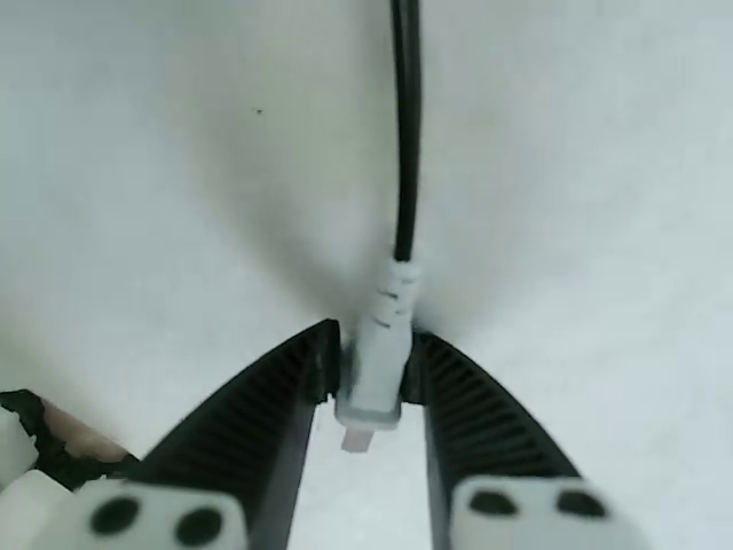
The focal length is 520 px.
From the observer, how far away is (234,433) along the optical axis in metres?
0.092

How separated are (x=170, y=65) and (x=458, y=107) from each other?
5.3cm

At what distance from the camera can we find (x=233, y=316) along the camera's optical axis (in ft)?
0.429

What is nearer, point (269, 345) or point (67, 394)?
point (269, 345)

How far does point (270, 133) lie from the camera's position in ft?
0.321

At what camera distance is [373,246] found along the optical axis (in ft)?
0.353

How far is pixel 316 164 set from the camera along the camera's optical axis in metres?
0.099

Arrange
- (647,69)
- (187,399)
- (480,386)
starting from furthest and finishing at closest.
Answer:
(187,399), (480,386), (647,69)

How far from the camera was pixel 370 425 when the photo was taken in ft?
0.405

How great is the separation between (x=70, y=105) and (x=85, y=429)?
0.444ft

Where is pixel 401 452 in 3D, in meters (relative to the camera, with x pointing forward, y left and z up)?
(0.148, -0.012, -0.052)

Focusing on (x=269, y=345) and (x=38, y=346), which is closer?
(x=269, y=345)

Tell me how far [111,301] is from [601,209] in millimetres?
120

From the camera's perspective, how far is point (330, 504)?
17.4cm

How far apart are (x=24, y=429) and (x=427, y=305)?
6.64 inches

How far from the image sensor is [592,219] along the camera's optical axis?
93 millimetres

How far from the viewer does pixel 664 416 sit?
0.116 metres

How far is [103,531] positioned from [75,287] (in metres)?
0.087

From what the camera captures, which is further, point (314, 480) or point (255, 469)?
point (314, 480)

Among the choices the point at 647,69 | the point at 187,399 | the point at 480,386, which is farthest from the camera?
the point at 187,399

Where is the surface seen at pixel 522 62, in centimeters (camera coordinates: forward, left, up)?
(8.1, -2.5, 3.2)

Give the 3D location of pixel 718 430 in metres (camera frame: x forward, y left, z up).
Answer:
(0.115, -0.079, -0.036)
